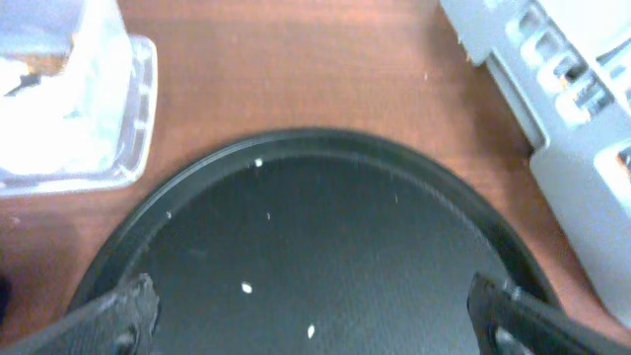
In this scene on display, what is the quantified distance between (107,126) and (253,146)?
0.13 metres

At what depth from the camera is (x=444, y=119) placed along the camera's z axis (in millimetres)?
372

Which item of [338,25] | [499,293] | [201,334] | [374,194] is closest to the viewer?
[499,293]

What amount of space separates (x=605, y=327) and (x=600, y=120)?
179mm

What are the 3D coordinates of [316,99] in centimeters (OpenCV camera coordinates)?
(0.0, -8.9, 36.1)

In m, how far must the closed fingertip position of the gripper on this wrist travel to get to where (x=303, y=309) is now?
0.16

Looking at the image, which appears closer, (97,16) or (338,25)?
(97,16)

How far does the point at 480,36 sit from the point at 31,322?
542mm

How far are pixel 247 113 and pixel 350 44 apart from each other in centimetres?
17.9

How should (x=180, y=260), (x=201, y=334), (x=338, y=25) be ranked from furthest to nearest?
(x=338, y=25) > (x=180, y=260) > (x=201, y=334)

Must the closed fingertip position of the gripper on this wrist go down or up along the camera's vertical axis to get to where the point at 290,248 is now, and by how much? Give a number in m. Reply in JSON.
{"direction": "down", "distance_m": 0.024}

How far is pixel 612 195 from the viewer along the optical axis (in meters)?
0.27

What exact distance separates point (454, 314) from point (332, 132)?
0.628 feet

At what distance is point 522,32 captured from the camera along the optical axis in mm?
369

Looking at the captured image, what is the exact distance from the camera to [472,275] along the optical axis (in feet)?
0.90

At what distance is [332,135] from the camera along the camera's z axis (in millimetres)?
316

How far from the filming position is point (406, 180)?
0.32m

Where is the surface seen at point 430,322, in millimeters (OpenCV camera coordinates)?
(89, 113, 249)

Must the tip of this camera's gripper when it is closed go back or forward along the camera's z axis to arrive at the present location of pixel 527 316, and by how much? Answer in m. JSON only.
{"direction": "back", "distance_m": 0.026}

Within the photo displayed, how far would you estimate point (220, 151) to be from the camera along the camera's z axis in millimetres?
287

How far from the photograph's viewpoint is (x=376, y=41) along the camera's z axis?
43.1 centimetres

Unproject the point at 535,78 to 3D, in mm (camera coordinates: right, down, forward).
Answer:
(238, -109, 345)

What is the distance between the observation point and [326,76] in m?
0.38

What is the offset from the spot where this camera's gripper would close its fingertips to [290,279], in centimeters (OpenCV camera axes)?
(-2.0, 4.6, 15.7)

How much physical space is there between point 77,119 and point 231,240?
0.14m

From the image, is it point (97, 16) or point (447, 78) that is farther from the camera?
point (447, 78)

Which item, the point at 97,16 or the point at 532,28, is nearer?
the point at 97,16
